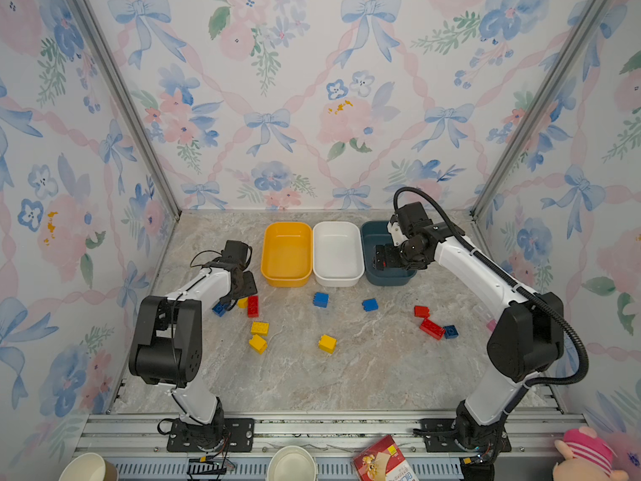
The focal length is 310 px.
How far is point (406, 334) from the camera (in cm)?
92.1
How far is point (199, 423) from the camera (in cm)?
62.1
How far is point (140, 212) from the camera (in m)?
1.024
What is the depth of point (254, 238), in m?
1.153
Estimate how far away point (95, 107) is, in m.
0.811
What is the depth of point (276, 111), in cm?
96.3
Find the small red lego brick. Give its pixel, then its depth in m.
(419, 311), 0.963 m
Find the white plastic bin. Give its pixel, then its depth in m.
(338, 260), 1.077 m
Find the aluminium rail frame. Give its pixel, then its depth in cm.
(336, 442), 75.2 cm
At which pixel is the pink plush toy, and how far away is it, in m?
(580, 449), 0.685 m
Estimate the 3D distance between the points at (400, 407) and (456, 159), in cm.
81.4
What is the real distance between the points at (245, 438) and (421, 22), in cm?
110.8
